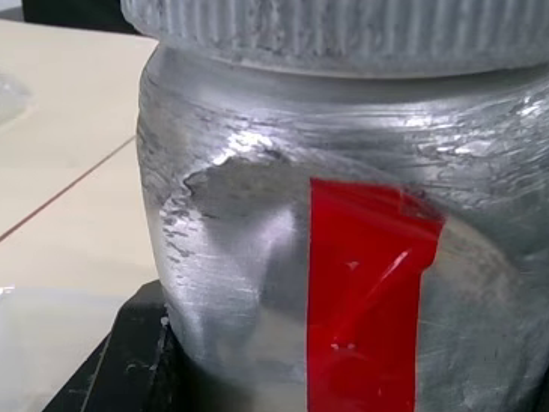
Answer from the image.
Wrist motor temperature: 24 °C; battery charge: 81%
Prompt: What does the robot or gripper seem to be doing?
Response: grasping or handling a jar

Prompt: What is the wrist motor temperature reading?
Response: The wrist motor temperature is 24 °C.

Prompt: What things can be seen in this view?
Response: silvery lidded jar, red tape, black gripper part, pale surface with a thin dark red line

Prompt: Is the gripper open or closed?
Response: It's hard to tell, because only a black part at the lower left is clearly visible and the jar hides much of the view.

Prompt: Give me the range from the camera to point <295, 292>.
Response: Around 0.059 m.

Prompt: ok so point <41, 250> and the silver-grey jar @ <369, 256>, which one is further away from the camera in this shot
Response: Point <41, 250>.

